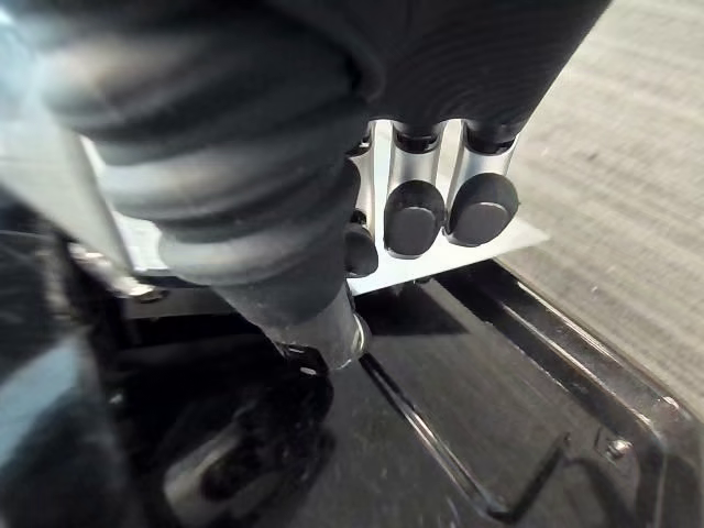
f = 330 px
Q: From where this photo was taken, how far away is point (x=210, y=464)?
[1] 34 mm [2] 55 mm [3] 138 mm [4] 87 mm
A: 3
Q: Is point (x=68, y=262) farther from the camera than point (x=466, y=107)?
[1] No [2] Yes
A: 2
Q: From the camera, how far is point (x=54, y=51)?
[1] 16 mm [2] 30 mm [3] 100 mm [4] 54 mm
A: 2
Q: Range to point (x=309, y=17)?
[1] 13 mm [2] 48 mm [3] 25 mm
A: 2
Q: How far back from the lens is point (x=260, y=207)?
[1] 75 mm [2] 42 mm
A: 2
